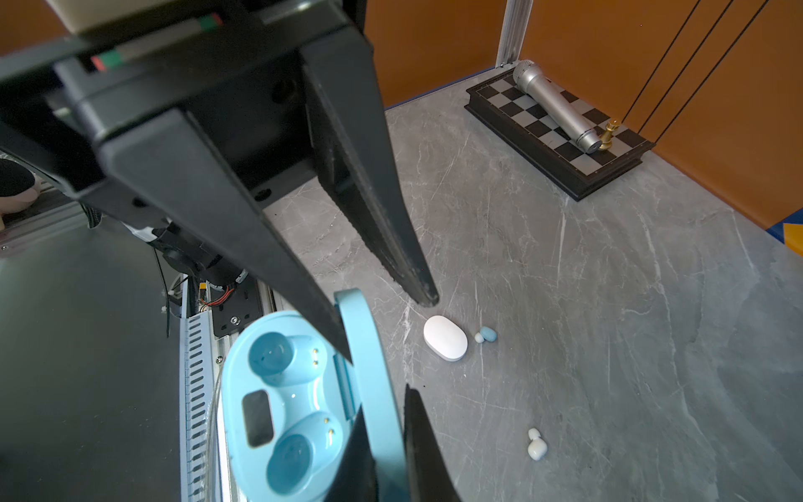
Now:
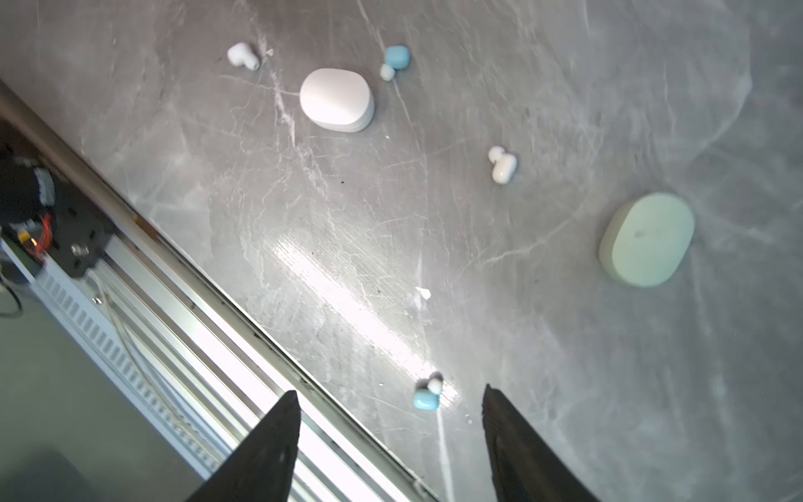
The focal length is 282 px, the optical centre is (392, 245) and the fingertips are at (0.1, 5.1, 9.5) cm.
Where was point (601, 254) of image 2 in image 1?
out of view
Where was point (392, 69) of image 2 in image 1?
[482, 338]
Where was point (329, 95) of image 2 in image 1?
[442, 333]
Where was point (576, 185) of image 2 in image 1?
[586, 494]
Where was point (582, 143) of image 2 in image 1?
[595, 464]
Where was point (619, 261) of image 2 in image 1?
out of view
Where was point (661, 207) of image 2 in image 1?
out of view
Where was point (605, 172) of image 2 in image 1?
[609, 497]
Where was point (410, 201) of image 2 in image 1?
[465, 429]
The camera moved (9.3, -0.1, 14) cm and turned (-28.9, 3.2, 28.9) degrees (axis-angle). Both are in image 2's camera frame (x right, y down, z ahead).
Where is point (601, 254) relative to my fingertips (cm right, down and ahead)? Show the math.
In image 1: out of view, so can't triangulate
Depth by eye ≈ 20.6 cm
Right of the camera = (x - centre x) × depth / focal length = (601 - 392) × 20.6 / 282 = 15.3 cm
Down from the camera = (y - centre y) × depth / focal length = (254 - 245) × 20.6 / 282 = 0.7 cm
Offset = (right, down, depth) - fingertips = (15.3, 0.7, 20.6) - (0.1, 5.1, 9.5) = (15.2, -4.4, 11.1) cm
Between the fingers? no
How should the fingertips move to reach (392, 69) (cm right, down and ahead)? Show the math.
In image 1: (482, 338)
Lens distortion: small, but non-square pixels can throw off triangulation
Depth by eye ≈ 23.2 cm
Right of the camera ≈ 0.0 cm
Down from the camera ≈ -13.5 cm
Offset = (right, down, depth) - fingertips = (0.0, -13.5, 23.2) - (0.1, 5.1, 9.5) = (-0.1, -18.6, 13.7) cm
Between the fingers? no
